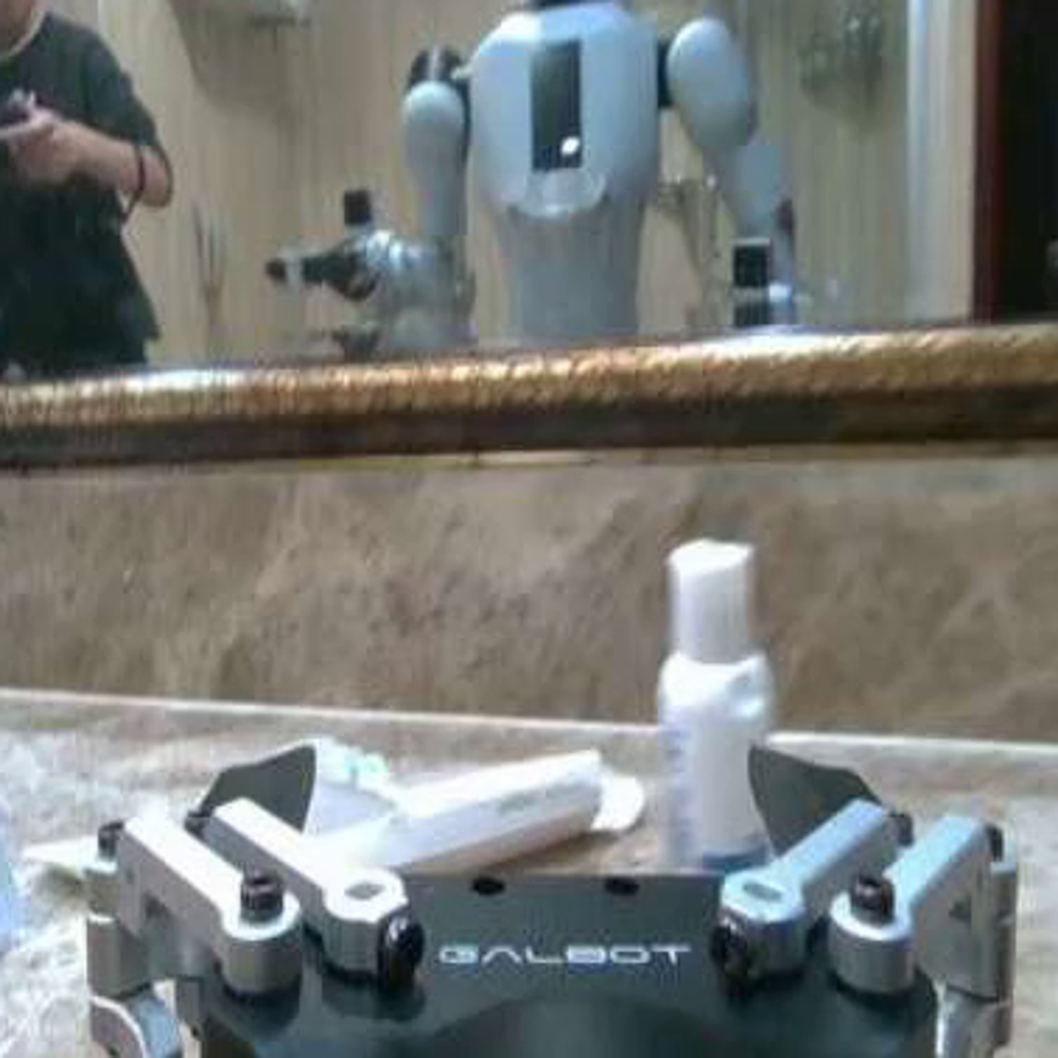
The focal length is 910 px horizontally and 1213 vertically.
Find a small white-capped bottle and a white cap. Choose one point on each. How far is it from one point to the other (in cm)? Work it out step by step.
Small white-capped bottle: pixel (717, 689), depth ≈ 31.4 cm
White cap: pixel (712, 572), depth ≈ 31.3 cm
Difference across the image ≈ 3.1 cm
Depth difference = 31.4 - 31.3 = 0.1 cm
Distance = √(difference across the image² + depth difference²) = √(3.1² + 0.1²) = 3.1 cm
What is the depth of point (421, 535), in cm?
58.8
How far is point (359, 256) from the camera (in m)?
1.20
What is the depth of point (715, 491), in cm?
53.4
